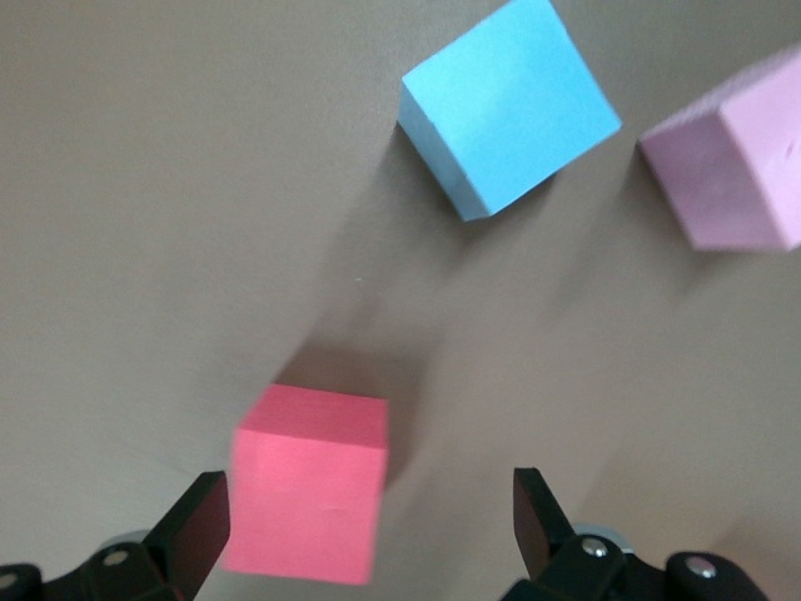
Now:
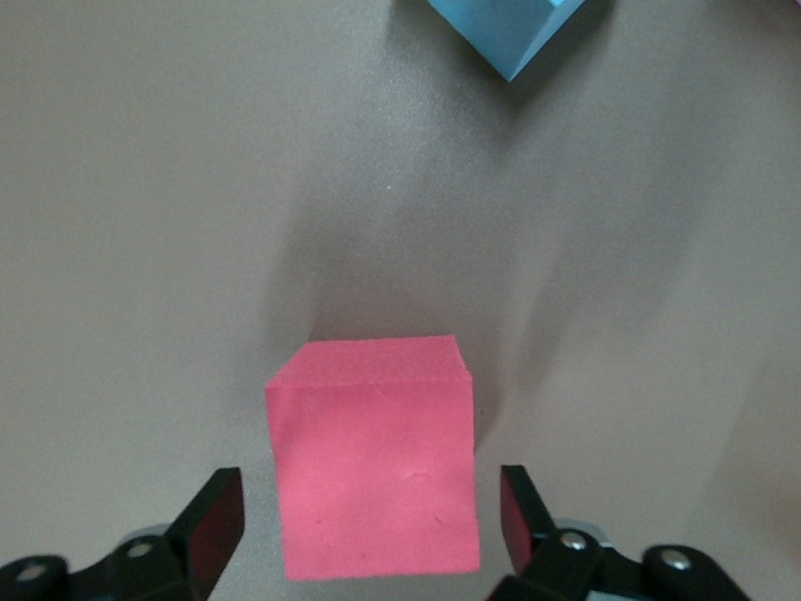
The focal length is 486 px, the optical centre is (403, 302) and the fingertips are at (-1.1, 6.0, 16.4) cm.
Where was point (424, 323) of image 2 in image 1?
[365, 385]
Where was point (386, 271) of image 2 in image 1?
[343, 341]
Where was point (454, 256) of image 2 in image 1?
[398, 339]
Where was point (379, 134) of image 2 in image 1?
[359, 238]
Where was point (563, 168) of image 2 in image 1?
[493, 292]
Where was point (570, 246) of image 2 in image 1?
[485, 348]
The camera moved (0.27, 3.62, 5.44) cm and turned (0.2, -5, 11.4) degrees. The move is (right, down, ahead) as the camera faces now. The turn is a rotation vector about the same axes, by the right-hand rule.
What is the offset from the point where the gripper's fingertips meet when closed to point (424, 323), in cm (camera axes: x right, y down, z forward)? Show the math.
Same point in image 1: (365, 385)
Lens distortion: small
Without the rotation = (365, 385) rotated by (-0.2, 5, -11.4) degrees = (424, 388)
Disparity in y = 388 − 323 = 65 px
Pixels from centre = 388 − 302 = 86 px
Depth = (focal length × move down − pixels from centre × move ahead) / disparity = (486 × 3.62 − 86 × 5.44) / 65 = (1759.32 − 467.84) / 65 = 1291.48 / 65 = 19.9 cm
Right of the camera = (x − centre x) × depth / focal length = (424 − 403) × 19.9 / 486 = 0.9 cm
Down from the camera = (y − centre y) × depth / focal length = (323 − 302) × 19.9 / 486 = 0.9 cm
Offset = (right, down, depth) − fingertips = (0.9, 0.9, 19.9) − (-1.1, 6.0, 16.4) = (2.0, -5.1, 3.5) cm
Would closing now pinch that exact spot? no
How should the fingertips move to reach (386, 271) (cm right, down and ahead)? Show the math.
Same point in image 1: (343, 341)
Lens distortion: small
Without the rotation = (343, 341) rotated by (-0.2, 5, -11.4) degrees = (394, 349)
Disparity in y = 349 − 271 = 78 px
Pixels from centre = 349 − 302 = 47 px
Depth = (focal length × move down − pixels from centre × move ahead) / disparity = (486 × 3.62 − 47 × 5.44) / 78 = (1759.32 − 255.68) / 78 = 1503.64 / 78 = 19.3 cm
Right of the camera = (x − centre x) × depth / focal length = (386 − 403) × 19.3 / 486 = -0.7 cm
Down from the camera = (y − centre y) × depth / focal length = (271 − 302) × 19.3 / 486 = -1.2 cm
Offset = (right, down, depth) − fingertips = (-0.7, -1.2, 19.3) − (-1.1, 6.0, 16.4) = (0.4, -7.2, 2.9) cm
Would closing now pinch that exact spot? no
